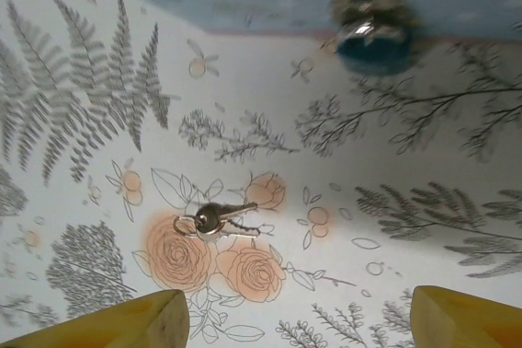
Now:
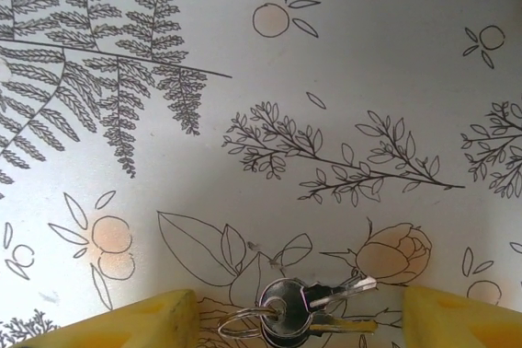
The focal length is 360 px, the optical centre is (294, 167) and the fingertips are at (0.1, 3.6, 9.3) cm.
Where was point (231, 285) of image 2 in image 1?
[185, 208]
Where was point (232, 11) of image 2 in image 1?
[180, 65]
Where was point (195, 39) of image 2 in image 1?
[164, 81]
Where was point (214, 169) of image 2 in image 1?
[175, 146]
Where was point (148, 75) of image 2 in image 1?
[145, 100]
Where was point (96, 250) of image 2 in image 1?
[125, 189]
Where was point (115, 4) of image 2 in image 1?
[131, 68]
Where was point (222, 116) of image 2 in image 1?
[178, 118]
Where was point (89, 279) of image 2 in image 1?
[122, 204]
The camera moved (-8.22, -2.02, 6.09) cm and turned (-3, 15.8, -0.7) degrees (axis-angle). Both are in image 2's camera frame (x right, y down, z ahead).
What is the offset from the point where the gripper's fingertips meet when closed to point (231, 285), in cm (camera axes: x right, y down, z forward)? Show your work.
Match in image 1: (185, 208)
Lens distortion: small
With the camera's turn undone = (185, 208) rotated by (3, -15.8, 0.7) degrees = (64, 191)
Shift in x = 64 - 231 = -167 px
Pixels from centre = 64 - 294 = -230 px
Depth = (focal length · move right - pixels from centre · move ahead) / shift = (360 · (-8.22) - (-230) · 6.09) / (-167) = (-2959.2 - (-1400.7)) / (-167) = -1558.5 / (-167) = 9.3 cm
Right of the camera = (x - centre x) · depth / focal length = (231 - 294) · 9.3 / 360 = -1.6 cm
Down from the camera = (y - centre y) · depth / focal length = (285 - 167) · 9.3 / 360 = 3.0 cm
From the fingertips = (right, down, depth) - fingertips = (-1.6, 3.0, 9.3) - (0.1, 3.6, 9.3) = (-1.7, -0.6, 0.0) cm
Between the fingers? yes
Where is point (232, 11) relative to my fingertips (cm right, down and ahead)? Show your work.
Match in image 1: (180, 65)
Lens distortion: small
With the camera's turn undone = (180, 65) rotated by (3, -15.8, 0.7) degrees = (55, 26)
Shift in x = 55 - 232 = -177 px
Pixels from centre = 55 - 294 = -239 px
Depth = (focal length · move right - pixels from centre · move ahead) / shift = (360 · (-8.22) - (-239) · 6.09) / (-177) = (-2959.2 - (-1455.51)) / (-177) = -1503.69 / (-177) = 8.5 cm
Right of the camera = (x - centre x) · depth / focal length = (232 - 294) · 8.5 / 360 = -1.5 cm
Down from the camera = (y - centre y) · depth / focal length = (11 - 167) · 8.5 / 360 = -3.7 cm
From the fingertips = (right, down, depth) - fingertips = (-1.5, -3.7, 8.5) - (0.1, 3.6, 9.3) = (-1.6, -7.3, -0.8) cm
Between the fingers? no
